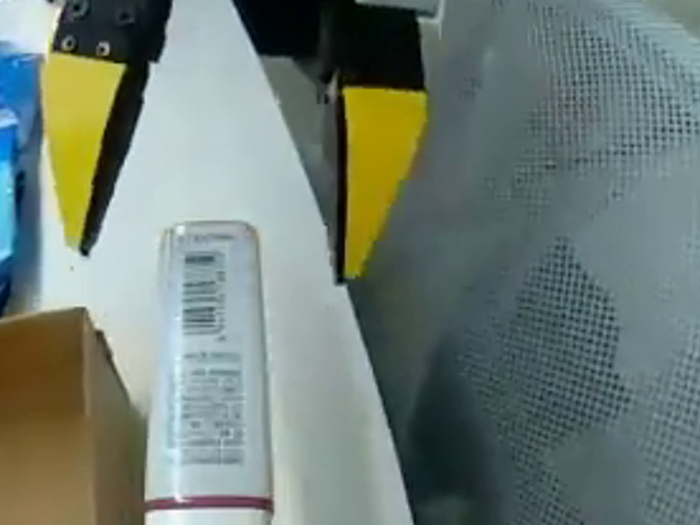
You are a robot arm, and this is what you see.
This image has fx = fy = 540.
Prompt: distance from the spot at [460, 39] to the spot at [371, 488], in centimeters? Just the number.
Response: 25.7

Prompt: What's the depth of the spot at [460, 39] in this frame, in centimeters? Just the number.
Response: 30.0

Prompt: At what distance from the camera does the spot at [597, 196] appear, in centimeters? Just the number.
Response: 25.4

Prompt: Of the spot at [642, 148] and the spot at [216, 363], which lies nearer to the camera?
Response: spot at [216, 363]

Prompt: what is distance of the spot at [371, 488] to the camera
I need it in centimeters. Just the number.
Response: 25.0

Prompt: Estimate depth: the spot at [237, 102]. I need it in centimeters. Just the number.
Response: 43.2

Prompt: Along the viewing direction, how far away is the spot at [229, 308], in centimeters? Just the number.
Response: 13.0

